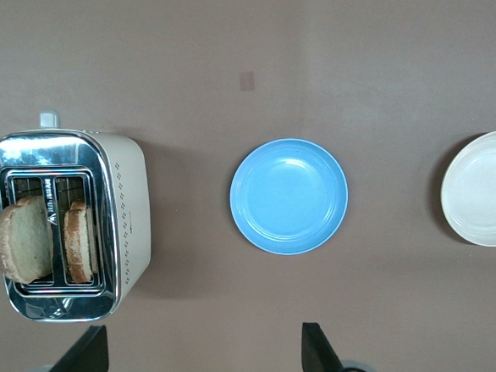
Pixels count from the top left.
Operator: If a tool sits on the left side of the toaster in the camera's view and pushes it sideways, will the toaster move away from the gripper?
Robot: No.
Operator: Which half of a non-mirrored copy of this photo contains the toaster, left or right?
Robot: Left.
